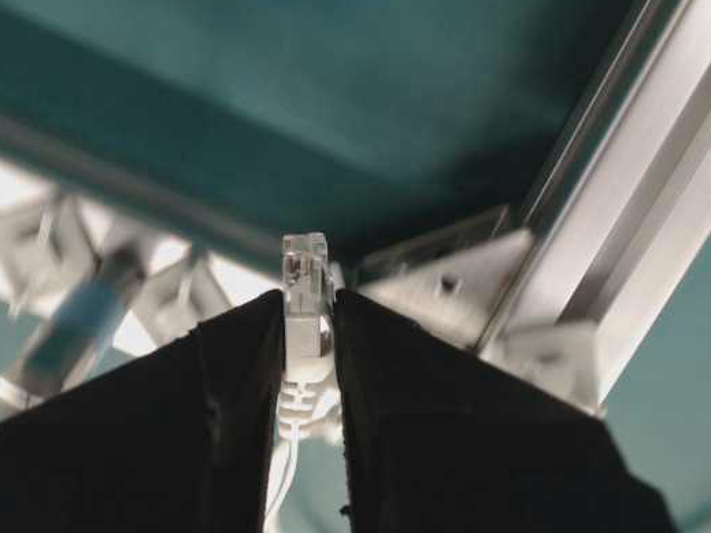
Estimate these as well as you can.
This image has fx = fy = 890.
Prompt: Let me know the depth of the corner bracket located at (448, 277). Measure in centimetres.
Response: 20.0 cm.

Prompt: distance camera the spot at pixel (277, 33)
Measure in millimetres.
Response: 206 mm.

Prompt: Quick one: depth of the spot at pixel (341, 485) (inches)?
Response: 9.6 in.

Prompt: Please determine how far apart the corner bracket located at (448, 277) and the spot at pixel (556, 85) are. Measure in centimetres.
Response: 5.2 cm.

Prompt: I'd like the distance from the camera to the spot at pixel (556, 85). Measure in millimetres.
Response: 210 mm.

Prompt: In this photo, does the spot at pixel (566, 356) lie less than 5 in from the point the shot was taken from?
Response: No.

